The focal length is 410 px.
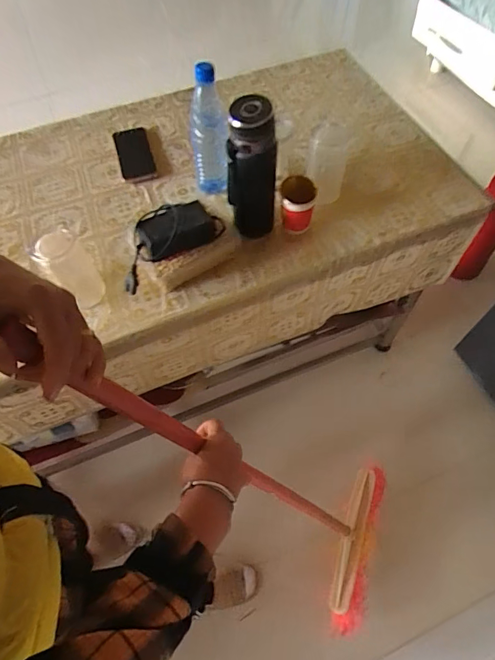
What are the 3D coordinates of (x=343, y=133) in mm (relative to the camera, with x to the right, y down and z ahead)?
(168, -342, 713)

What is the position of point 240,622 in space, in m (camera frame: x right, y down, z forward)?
(-0.018, 0.769, 1.078)

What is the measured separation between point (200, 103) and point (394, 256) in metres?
0.460

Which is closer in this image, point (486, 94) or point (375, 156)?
point (375, 156)

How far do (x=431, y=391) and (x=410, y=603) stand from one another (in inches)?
22.82

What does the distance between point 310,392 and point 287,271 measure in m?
0.790

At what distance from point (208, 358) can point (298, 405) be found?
0.680m

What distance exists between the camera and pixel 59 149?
0.936 m

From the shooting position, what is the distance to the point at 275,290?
73.8 cm

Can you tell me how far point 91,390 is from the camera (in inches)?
13.42

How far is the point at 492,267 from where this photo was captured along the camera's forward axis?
57.83 inches

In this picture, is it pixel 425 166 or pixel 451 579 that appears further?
pixel 451 579

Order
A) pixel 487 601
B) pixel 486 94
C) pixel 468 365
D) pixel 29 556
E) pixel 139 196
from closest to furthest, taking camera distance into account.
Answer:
pixel 29 556 < pixel 139 196 < pixel 487 601 < pixel 468 365 < pixel 486 94

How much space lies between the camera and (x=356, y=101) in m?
0.980

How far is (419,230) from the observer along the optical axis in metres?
0.770

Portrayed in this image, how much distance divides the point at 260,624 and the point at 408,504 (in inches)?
21.01

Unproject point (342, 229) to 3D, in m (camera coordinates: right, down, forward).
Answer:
(0.180, -0.190, 0.778)

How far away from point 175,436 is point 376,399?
1.051 meters

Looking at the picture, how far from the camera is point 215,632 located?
1071mm

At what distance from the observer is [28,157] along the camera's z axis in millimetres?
927

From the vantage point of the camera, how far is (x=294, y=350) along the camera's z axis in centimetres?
113.4

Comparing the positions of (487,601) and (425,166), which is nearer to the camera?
(425,166)

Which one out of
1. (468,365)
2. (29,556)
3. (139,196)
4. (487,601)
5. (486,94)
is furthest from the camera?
(486,94)
